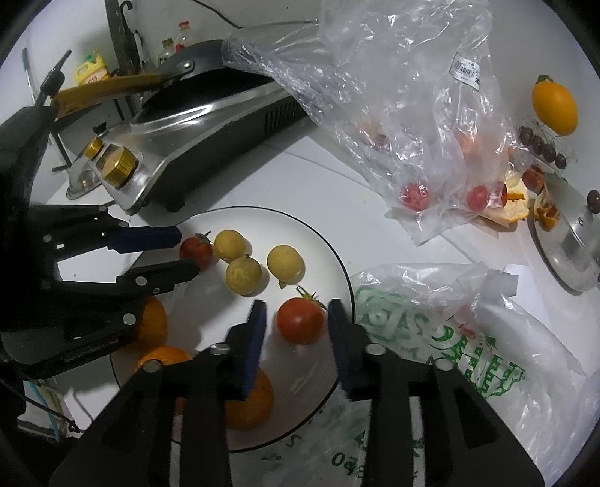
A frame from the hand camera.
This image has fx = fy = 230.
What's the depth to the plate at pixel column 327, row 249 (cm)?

14.9 centimetres

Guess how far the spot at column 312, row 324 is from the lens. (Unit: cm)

12.4 centimetres

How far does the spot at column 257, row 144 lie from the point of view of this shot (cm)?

30.3 centimetres

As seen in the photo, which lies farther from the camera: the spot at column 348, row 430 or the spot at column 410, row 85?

The spot at column 410, row 85

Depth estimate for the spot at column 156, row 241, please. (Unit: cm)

14.9 centimetres

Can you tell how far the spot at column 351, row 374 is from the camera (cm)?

6.9 centimetres

